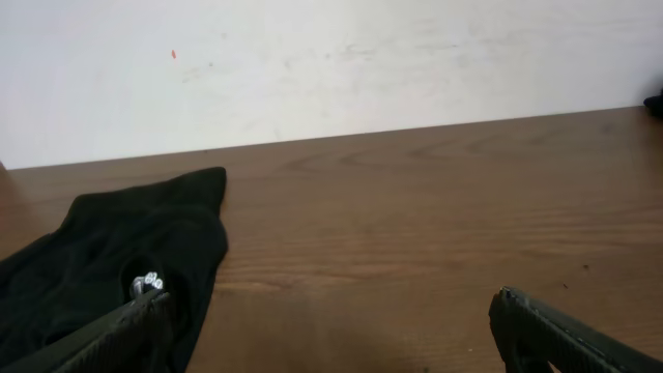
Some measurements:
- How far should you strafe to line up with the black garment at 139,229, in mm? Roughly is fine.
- Approximately 213 mm to the left.
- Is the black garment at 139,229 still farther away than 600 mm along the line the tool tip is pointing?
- no
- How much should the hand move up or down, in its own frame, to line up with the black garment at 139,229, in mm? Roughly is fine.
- Shift 130 mm down.
